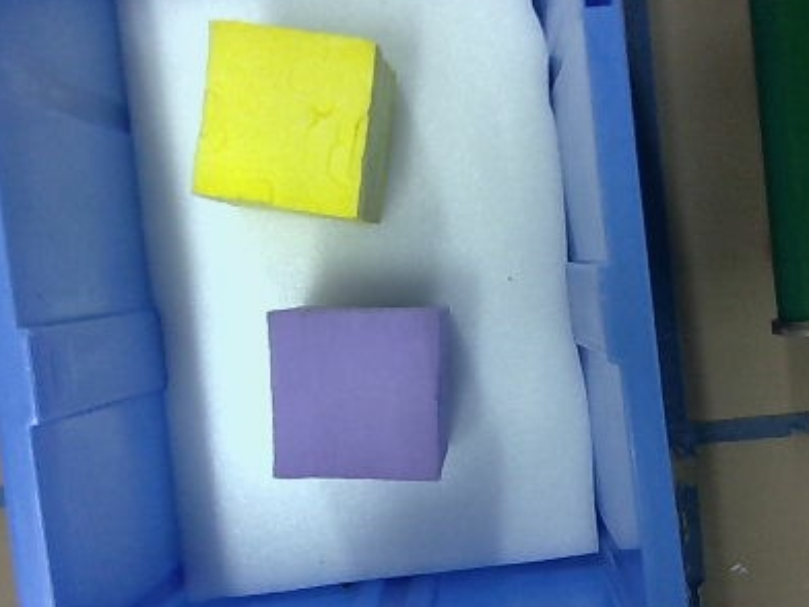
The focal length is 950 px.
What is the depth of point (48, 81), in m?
0.329
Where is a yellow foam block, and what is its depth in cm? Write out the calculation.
Position in the image: (296, 112)
Endpoints: (285, 207), (306, 30)
Size in pixels = √((306 - 285)² + (207 - 30)²) = 178 px
Actual size ≈ 6.1 cm
Depth = focal length · actual size / size in pixels = 950 · 6.1 / 178 = 32.6 cm
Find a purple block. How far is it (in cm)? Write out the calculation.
Position in the image: (356, 370)
Endpoints: (273, 394), (442, 394)
Size in pixels = 442 - 273 = 169 px
Actual size ≈ 5.9 cm
Depth = focal length · actual size / size in pixels = 950 · 5.9 / 169 = 33.2 cm
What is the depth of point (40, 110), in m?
0.320
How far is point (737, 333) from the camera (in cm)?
41.8
